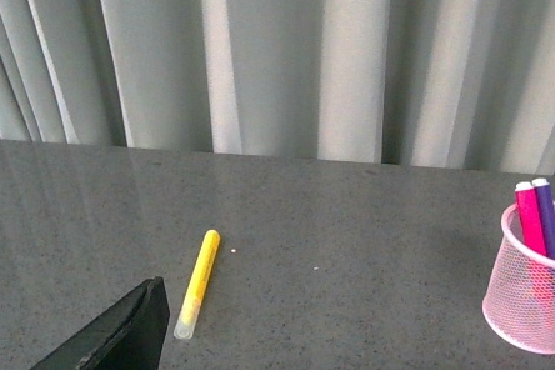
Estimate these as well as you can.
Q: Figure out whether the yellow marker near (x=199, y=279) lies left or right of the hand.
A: left
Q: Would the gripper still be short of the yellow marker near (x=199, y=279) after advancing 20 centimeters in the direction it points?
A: Yes.
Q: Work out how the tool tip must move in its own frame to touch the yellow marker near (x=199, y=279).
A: Left 11.5 centimeters, then down 22.3 centimeters, then forward 27.3 centimeters.
